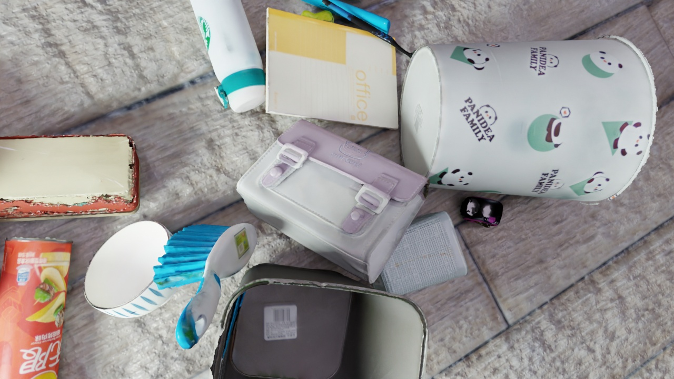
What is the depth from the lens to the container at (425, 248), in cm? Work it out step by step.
Edges: (373, 285), (463, 255)
Physical size parallel to the image plane ≈ 12.9 cm
Size in pixels = √((463 − 373)² + (285 − 255)²) = 95 px
Focal length ≈ 480 px
Depth = focal length × physical size ÷ size in pixels = 480 × 12.9 ÷ 95 = 65.2 cm
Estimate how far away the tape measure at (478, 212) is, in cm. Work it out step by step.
Edges: (460, 206), (502, 216)
Physical size parallel to the image plane ≈ 6.2 cm
Size in pixels = √((502 − 460)² + (216 − 206)²) = 43 px
Depth = focal length × physical size ÷ size in pixels = 480 × 6.2 ÷ 43 = 69.2 cm
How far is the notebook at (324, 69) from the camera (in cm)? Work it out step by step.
Edges: (266, 68), (396, 68)
Physical size parallel to the image plane ≈ 18.3 cm
Size in pixels = 396 − 266 = 130 px
Depth = focal length × physical size ÷ size in pixels = 480 × 18.3 ÷ 130 = 67.6 cm
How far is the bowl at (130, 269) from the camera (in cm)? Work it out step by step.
Edges: (133, 223), (133, 317)
Physical size parallel to the image plane ≈ 11.4 cm
Size in pixels = 317 − 223 = 94 px
Depth = focal length × physical size ÷ size in pixels = 480 × 11.4 ÷ 94 = 58.2 cm
